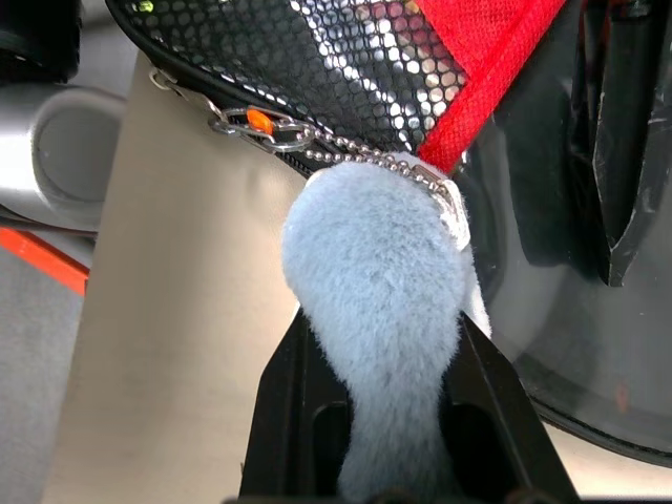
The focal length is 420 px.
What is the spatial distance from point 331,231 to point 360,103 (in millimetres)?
60

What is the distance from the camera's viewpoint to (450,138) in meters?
0.11

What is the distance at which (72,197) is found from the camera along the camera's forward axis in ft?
0.92

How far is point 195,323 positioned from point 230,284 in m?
0.02

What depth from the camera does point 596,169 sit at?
105mm

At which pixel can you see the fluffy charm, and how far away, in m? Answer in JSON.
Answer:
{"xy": [384, 315], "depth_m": 0.064}

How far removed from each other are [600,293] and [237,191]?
4.65 inches

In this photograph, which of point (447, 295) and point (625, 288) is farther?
point (625, 288)

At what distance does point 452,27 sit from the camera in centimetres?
11.4

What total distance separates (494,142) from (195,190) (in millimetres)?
96

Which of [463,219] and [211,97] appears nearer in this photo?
[463,219]

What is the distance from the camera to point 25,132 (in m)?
0.26

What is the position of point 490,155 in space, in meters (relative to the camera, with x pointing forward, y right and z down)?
(0.126, 0.052, -0.028)

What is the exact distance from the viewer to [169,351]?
0.471 ft

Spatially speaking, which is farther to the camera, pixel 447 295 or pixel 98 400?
pixel 98 400

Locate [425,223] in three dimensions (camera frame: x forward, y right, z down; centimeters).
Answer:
(7.1, 1.8, -0.4)

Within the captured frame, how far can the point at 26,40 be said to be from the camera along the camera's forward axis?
0.25 metres

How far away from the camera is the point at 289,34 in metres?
0.12
